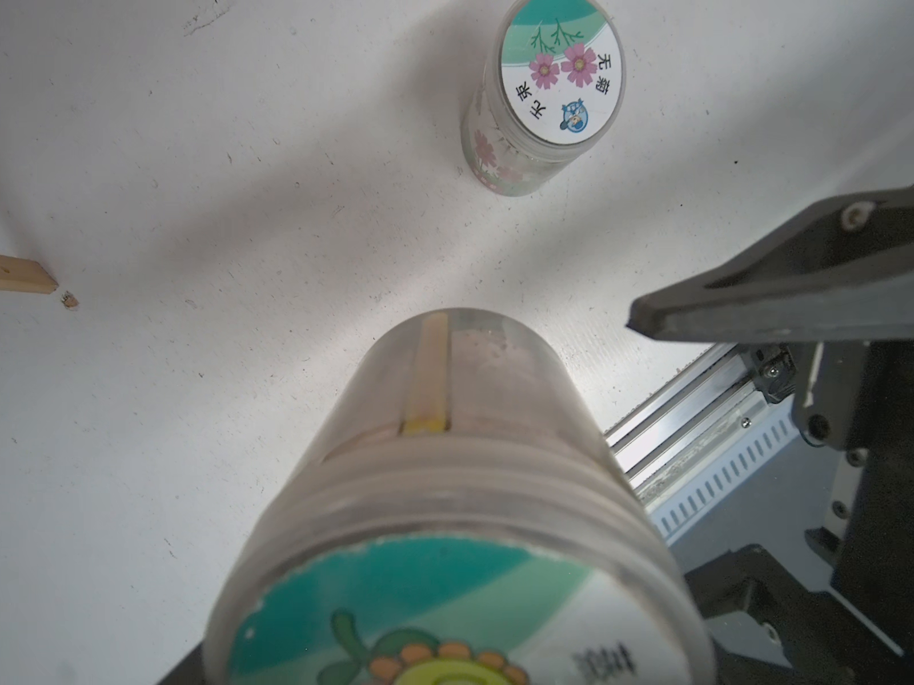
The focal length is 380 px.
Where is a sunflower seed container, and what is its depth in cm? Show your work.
Pixel: (549, 96)
Endpoints: (484, 73), (611, 123)
Apparent span = √((611 - 484)² + (123 - 73)²) = 136 px
Real span ≈ 7.9 cm
Distance from the camera = focal length × real span / apparent span = 380 × 7.9 / 136 = 22.1 cm
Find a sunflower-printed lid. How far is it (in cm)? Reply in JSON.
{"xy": [560, 46], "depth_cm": 21.6}
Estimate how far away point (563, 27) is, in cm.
21.5
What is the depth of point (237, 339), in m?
0.28
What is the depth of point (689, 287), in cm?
9.2
